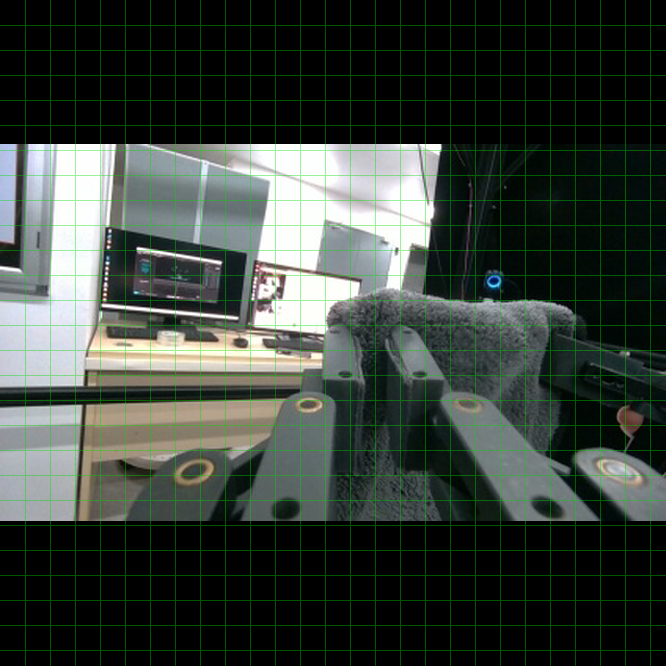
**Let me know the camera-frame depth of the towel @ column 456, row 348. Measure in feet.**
0.4 feet

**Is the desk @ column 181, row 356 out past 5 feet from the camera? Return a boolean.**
False

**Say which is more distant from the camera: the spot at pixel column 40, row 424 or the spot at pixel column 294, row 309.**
The spot at pixel column 294, row 309

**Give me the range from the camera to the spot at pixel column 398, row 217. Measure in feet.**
15.3 feet

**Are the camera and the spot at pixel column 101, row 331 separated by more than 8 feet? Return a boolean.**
False

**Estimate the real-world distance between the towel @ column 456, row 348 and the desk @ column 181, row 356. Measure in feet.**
4.3 feet

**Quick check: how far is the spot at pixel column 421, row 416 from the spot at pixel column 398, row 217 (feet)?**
16.2 feet

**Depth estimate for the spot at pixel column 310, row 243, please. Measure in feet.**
13.6 feet

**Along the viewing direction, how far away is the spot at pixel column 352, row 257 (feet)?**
14.9 feet

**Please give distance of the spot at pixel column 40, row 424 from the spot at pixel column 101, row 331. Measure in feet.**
1.3 feet

